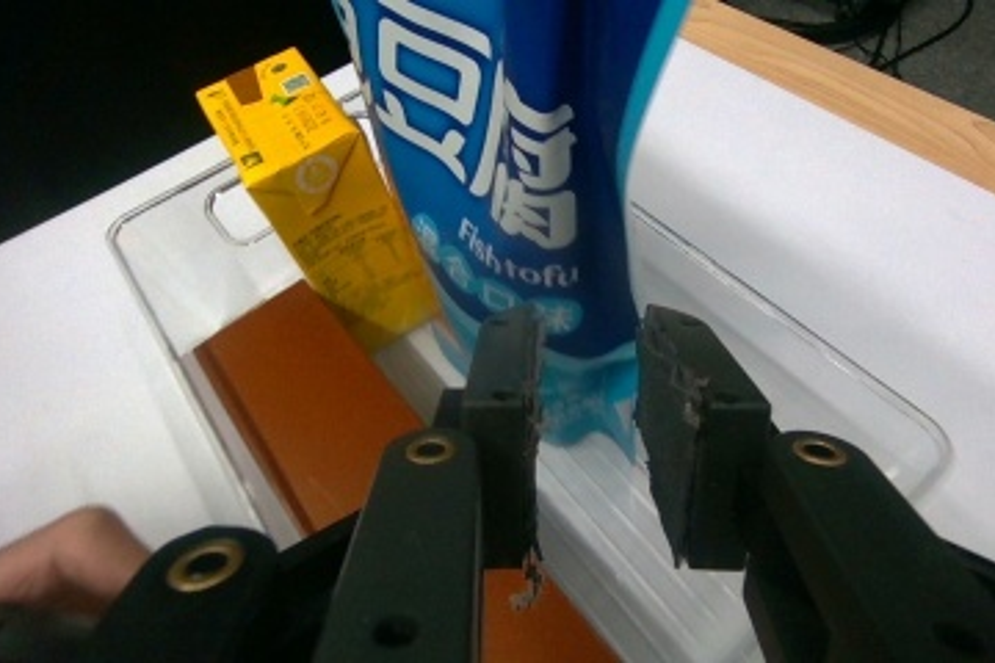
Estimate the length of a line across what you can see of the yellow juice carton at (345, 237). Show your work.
Actual size ≈ 11.9 cm
Endpoints: (253, 68), (399, 335)
Apparent size = sqrt((399 - 253)^2 + (335 - 68)^2) = 304 px
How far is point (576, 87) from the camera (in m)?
0.103
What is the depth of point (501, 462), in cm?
7.5
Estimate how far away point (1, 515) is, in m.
0.255
